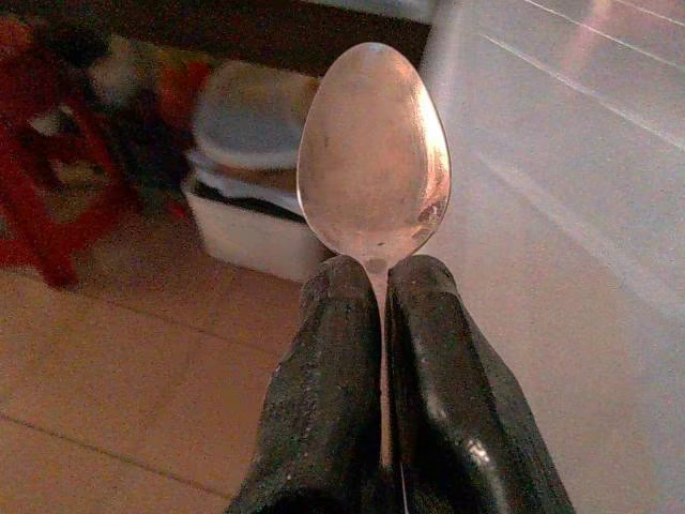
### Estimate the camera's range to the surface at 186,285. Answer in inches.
About 36.5 inches.

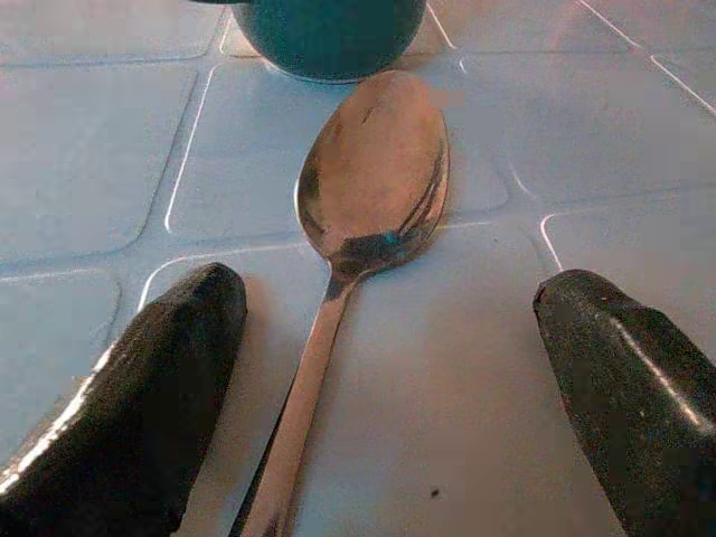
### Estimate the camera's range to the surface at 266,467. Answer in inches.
About 3.3 inches.

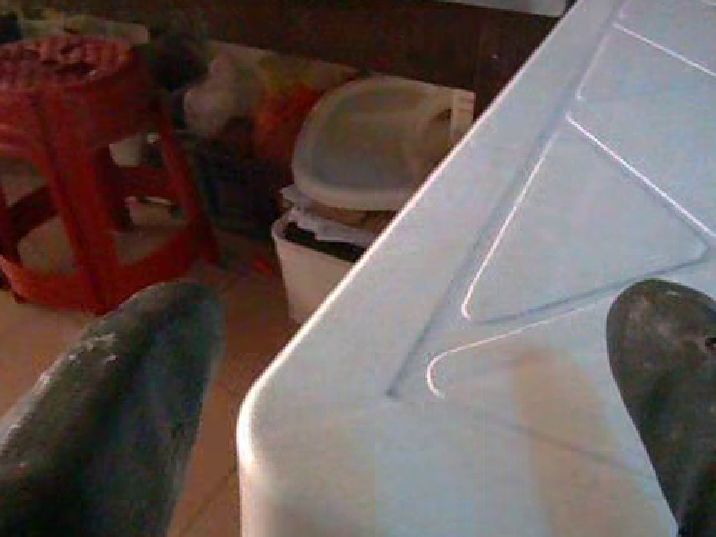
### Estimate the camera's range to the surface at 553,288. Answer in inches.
About 6.4 inches.

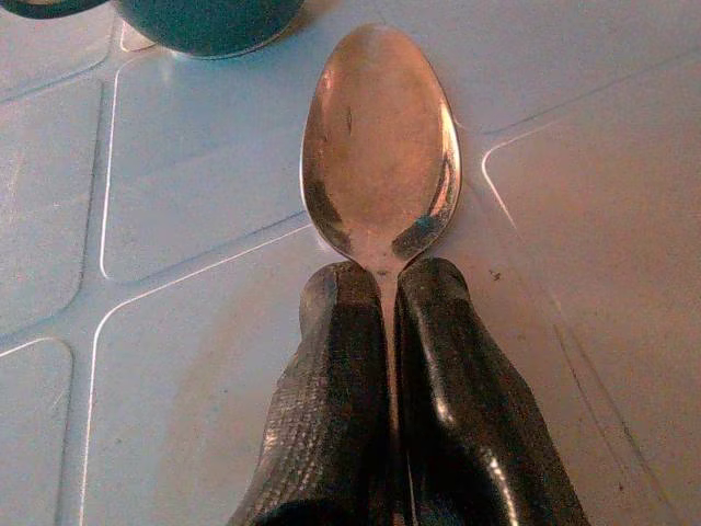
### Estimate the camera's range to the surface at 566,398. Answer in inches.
About 3.6 inches.

